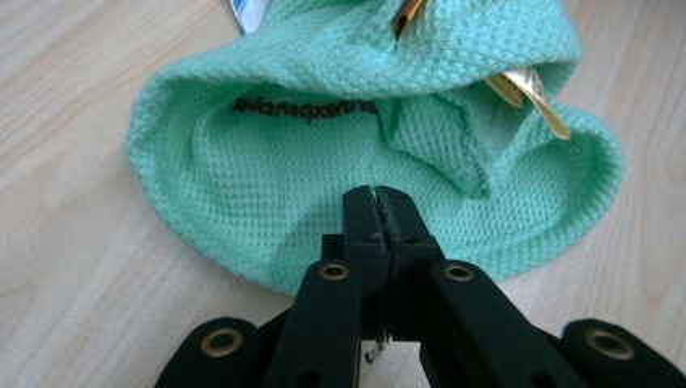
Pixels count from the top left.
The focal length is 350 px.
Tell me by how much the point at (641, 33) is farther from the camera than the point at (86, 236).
About 5.9cm
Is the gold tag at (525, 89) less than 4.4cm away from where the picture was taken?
No
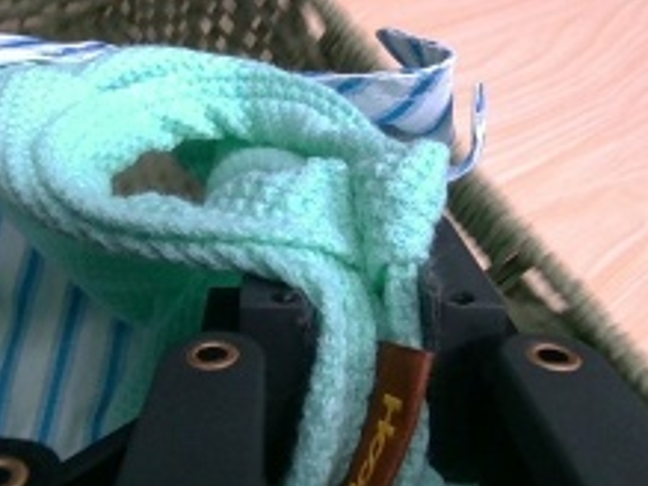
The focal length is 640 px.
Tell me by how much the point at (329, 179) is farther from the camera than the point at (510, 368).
About 2.5cm
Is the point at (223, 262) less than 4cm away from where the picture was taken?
No
